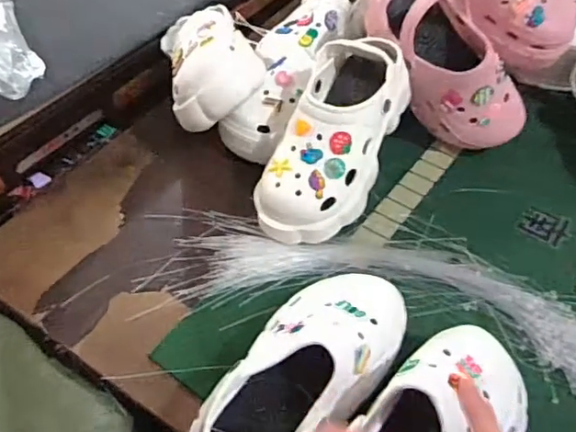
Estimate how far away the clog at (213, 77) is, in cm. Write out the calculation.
Opposite edges: (175, 22), (234, 110)
Real span ~ 13.7 cm
Apparent span = sqrt((234 - 175)**2 + (110 - 22)**2) = 106 px
Focal length ~ 540 px
Distance = focal length * real span / apparent span = 540 * 13.7 / 106 = 69.8 cm
